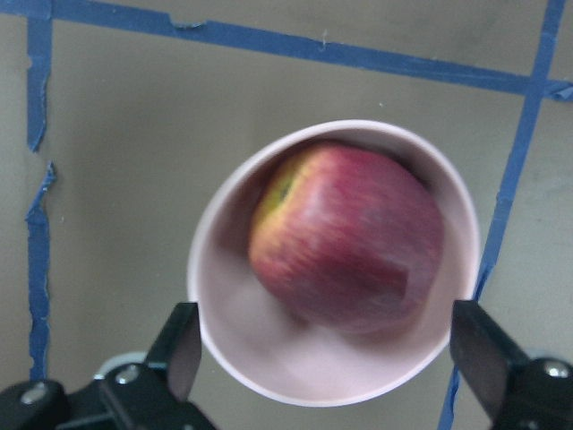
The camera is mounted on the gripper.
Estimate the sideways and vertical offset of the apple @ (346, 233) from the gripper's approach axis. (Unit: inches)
Right 0.3 in / up 1.2 in.
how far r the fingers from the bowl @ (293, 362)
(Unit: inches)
Approximately 2.0 in.
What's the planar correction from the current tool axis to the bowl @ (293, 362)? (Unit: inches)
Left 0.5 in / down 1.5 in.
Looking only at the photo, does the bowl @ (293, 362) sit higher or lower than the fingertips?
Lower.
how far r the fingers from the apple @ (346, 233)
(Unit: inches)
Approximately 1.3 in.
